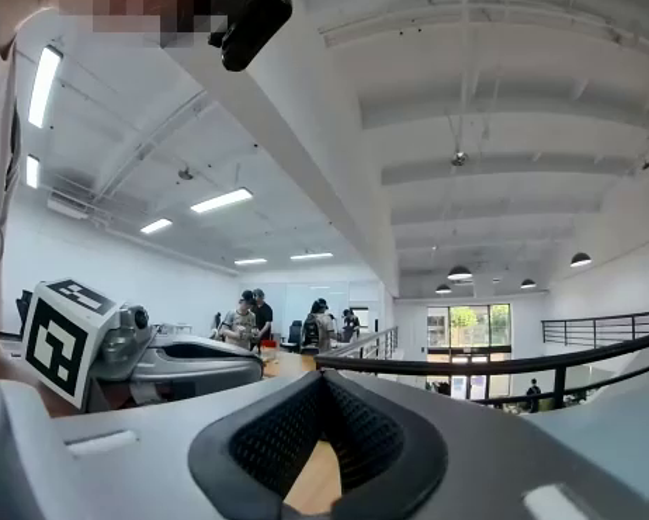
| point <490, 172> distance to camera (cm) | 289 |
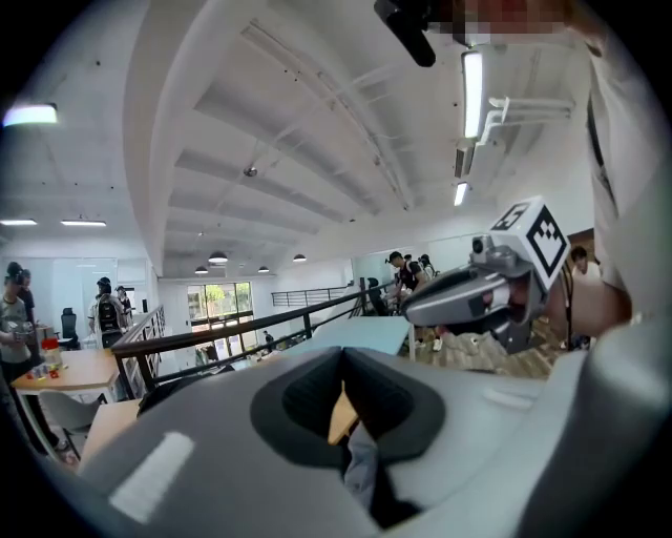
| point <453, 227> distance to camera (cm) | 422 |
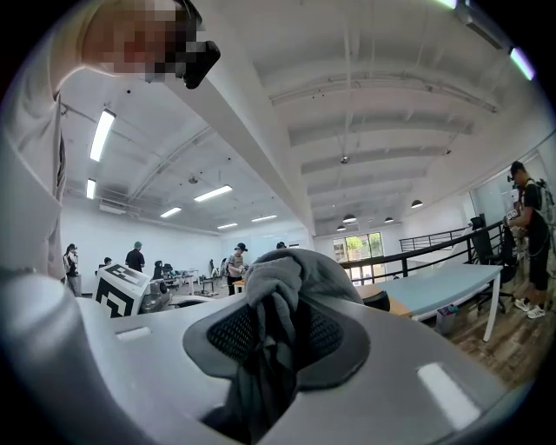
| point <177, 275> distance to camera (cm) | 296 |
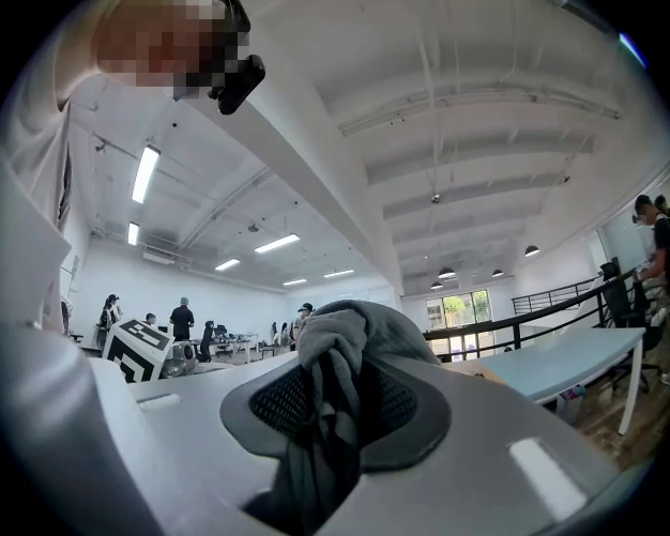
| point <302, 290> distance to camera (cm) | 712 |
